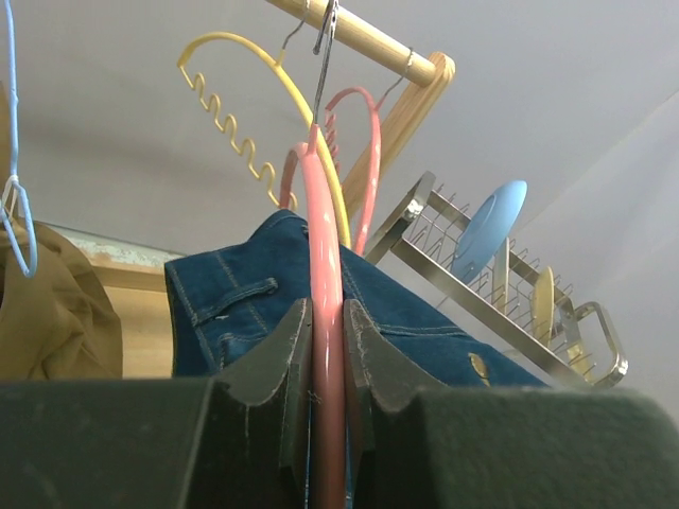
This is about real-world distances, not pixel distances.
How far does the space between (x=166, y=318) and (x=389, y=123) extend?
19.72 inches

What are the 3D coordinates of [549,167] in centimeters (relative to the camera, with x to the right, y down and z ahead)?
(48.9, -20.5, 92.6)

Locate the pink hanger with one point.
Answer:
(325,243)

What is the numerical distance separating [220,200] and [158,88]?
23.8 centimetres

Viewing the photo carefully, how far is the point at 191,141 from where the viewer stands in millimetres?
719

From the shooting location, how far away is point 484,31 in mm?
690

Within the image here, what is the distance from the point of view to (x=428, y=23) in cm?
66.5

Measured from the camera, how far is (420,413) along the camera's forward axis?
3.5 cm

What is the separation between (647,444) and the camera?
0.030 meters

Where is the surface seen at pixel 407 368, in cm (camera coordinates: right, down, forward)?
(1.6, 2.2, 8.4)

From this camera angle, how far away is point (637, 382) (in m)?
0.763

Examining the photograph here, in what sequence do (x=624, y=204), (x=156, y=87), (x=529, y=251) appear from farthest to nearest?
(x=529, y=251) → (x=624, y=204) → (x=156, y=87)

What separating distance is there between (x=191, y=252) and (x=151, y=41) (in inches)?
16.71

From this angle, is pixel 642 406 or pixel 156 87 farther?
pixel 156 87

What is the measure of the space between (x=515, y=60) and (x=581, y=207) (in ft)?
1.273

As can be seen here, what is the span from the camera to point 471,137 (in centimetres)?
83.3

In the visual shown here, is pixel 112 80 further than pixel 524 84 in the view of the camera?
No

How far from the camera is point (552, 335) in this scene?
0.763 metres
